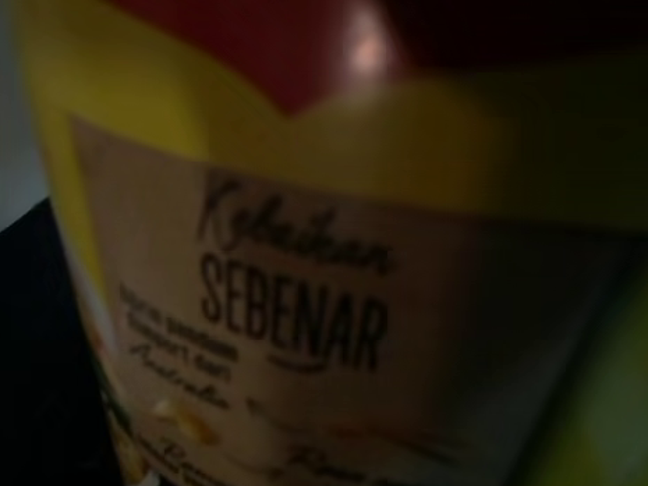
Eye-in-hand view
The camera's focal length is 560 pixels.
<question>At what distance from the camera does the yellow Maggi cup at pixel (328, 241) appear?</question>
<answer>Approx. 2 inches.</answer>
<question>Give me the range from the camera to point (142, 146).</question>
<answer>Approx. 2 inches.</answer>
<question>how far is it point (81, 234) to point (473, 314)</question>
<answer>Approx. 2 inches.</answer>
<question>what depth is point (473, 314) at</question>
<answer>Approx. 2 inches.</answer>
<question>What's the depth of point (250, 32) in this frame?</question>
<answer>Approx. 2 inches.</answer>
<question>distance from camera to point (276, 456)?</question>
<answer>Approx. 3 inches.</answer>
